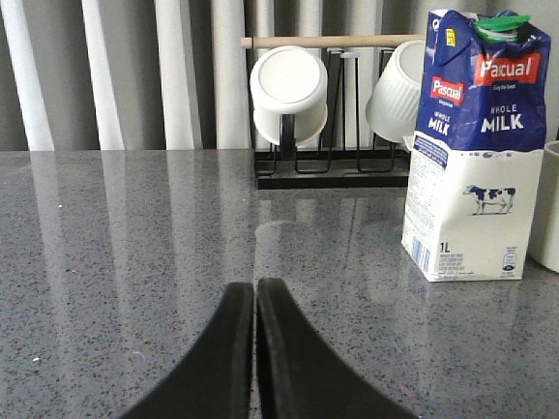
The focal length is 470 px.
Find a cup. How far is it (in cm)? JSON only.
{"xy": [550, 244], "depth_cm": 37.9}
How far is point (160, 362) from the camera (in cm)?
29.2
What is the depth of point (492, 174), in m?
0.335
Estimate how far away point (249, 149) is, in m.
0.769
